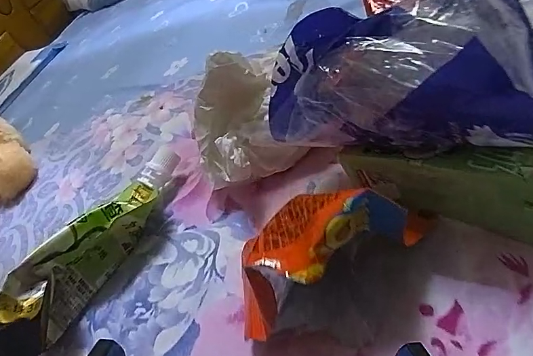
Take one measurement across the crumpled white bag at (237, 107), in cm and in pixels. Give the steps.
True span ≈ 6.3 cm
Edges: (217, 52), (263, 177)
Apparent span = sqrt((263 - 217)^2 + (177 - 52)^2) = 133 px
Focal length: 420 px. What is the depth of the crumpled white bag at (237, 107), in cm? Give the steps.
Distance from the camera = focal length * true span / apparent span = 420 * 6.3 / 133 = 19.9 cm
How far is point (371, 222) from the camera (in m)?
0.114
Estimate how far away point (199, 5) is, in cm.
72.2
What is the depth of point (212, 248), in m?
0.205
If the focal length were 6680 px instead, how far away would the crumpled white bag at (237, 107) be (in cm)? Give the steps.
Distance from the camera = focal length * true span / apparent span = 6680 * 6.3 / 133 = 316.4 cm
